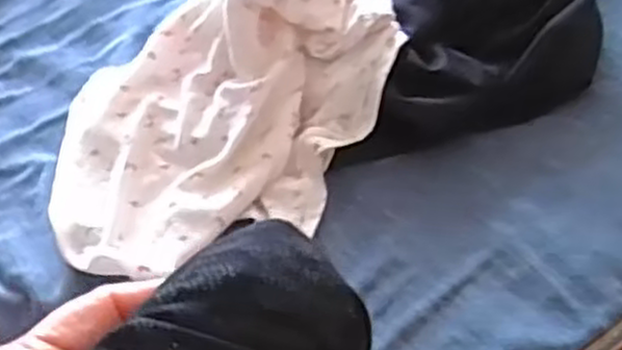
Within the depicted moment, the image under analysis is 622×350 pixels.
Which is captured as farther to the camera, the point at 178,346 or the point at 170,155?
the point at 170,155

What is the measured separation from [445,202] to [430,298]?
0.077m

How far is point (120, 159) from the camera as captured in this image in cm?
52.9

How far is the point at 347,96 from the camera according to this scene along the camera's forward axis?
0.534 m

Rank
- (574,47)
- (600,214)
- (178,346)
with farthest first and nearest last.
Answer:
(574,47), (600,214), (178,346)

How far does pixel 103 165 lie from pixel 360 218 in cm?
17.6

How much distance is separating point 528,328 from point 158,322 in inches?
11.02

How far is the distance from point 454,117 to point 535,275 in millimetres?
127

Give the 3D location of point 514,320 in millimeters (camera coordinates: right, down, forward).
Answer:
(117, 84, 448)

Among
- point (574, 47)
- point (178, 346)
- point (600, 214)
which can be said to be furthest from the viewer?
point (574, 47)

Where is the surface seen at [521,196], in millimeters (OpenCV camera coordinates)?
(135, 14, 506)

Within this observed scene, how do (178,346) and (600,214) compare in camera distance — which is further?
(600,214)

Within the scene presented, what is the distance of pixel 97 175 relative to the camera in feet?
1.742

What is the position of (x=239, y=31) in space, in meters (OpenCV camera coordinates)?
(-0.047, -0.093, 0.532)

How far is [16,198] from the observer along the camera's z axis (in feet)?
1.825

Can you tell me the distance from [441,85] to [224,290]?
340 millimetres

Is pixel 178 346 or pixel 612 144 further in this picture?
pixel 612 144

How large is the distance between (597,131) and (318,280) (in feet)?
1.136

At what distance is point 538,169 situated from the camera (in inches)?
20.40

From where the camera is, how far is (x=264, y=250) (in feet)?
0.811

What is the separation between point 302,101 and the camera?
21.50 inches

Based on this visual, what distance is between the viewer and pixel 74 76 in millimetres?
637

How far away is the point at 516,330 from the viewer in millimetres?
443
